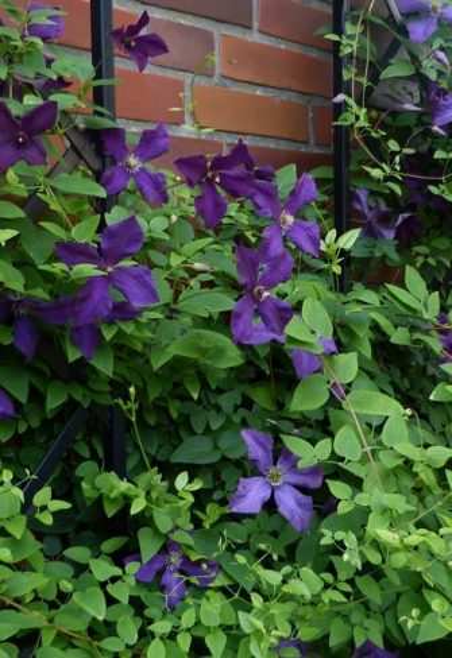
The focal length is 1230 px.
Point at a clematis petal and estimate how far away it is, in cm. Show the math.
Position in the image: (135, 285)
Edge pixels: (114, 270), (157, 301)
Span in the image = √((157 - 114)² + (301 - 270)²) = 53 px
Actual span ≈ 6.2 cm
Distance from the camera = focal length × actual span / span in the image = 1230 × 6.2 / 53 = 143.9 cm
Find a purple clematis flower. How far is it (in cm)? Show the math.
Position in the image: (109, 271)
Edge pixels: (96, 321), (128, 217)
Span in the image = √((128 - 96)² + (321 - 217)²) = 109 px
Actual span ≈ 12.7 cm
Distance from the camera = focal length × actual span / span in the image = 1230 × 12.7 / 109 = 143.3 cm
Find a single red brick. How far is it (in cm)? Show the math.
Position in the image: (250, 113)
Edge pixels: (194, 101), (306, 124)
Span in the image = √((306 - 194)² + (124 - 101)²) = 114 px
Actual span ≈ 17.5 cm
Distance from the camera = focal length × actual span / span in the image = 1230 × 17.5 / 114 = 188.8 cm
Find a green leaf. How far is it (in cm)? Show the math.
Position in the image: (207, 348)
Edge pixels: (172, 343), (242, 357)
Span in the image = √((242 - 172)² + (357 - 343)²) = 71 px
Actual span ≈ 8.9 cm
Distance from the camera = focal length × actual span / span in the image = 1230 × 8.9 / 71 = 154.2 cm
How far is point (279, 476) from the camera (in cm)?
152.3
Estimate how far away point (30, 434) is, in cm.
156.1
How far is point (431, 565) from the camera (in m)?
1.410
